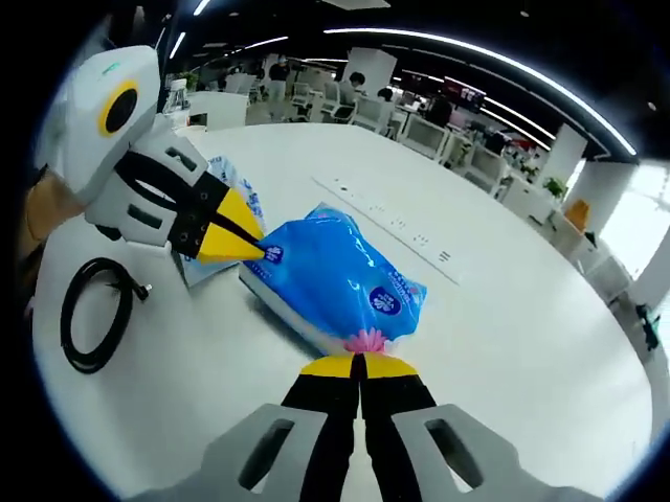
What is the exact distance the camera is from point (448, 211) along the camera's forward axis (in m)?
0.436

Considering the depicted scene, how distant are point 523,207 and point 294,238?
3078 mm

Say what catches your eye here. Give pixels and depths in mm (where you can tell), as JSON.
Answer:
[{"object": "white table", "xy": [503, 345], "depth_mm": 204}, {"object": "blue plastic tissue pack", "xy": [335, 274], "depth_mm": 138}, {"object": "coiled black cable", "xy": [94, 314]}]

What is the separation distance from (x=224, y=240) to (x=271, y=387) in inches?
4.18

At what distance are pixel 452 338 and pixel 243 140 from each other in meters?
0.625

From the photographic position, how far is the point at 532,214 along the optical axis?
7.089 ft

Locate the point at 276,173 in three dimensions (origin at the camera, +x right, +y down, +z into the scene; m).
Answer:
(-0.140, -0.147, 0.367)

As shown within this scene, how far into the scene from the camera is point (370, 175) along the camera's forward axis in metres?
0.465

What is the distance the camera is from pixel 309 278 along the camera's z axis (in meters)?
0.141

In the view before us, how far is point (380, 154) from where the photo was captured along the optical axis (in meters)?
0.648

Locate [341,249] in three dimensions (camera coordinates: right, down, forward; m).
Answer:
(-0.008, -0.003, 0.143)

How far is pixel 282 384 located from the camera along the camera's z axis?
132 millimetres

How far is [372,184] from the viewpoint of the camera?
426 mm

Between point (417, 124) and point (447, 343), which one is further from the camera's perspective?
point (417, 124)

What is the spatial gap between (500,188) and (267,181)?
111.93 inches

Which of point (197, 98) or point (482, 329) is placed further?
point (197, 98)

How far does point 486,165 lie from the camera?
6.751 feet

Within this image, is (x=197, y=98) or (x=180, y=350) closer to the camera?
(x=180, y=350)
